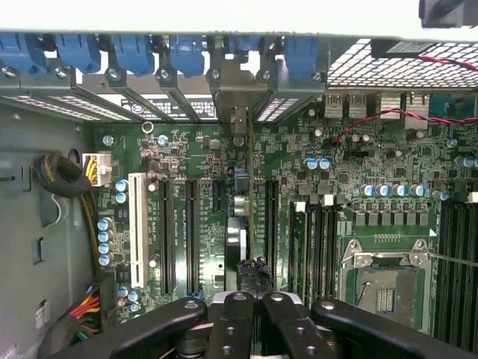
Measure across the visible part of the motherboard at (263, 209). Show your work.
Actual size ~ 27.4 cm
Edges: (99, 203), (441, 216)
Size in pixels = sqrt((441 - 99)**2 + (216 - 203)**2) = 342 px
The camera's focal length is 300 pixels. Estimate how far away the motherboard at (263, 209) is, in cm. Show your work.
Depth = focal length * actual size / size in pixels = 300 * 27.4 / 342 = 24.0 cm
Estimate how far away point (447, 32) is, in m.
0.080
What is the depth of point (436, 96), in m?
0.208
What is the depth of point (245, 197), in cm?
16.8
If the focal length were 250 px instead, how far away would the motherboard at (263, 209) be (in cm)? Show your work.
Depth = focal length * actual size / size in pixels = 250 * 27.4 / 342 = 20.0 cm
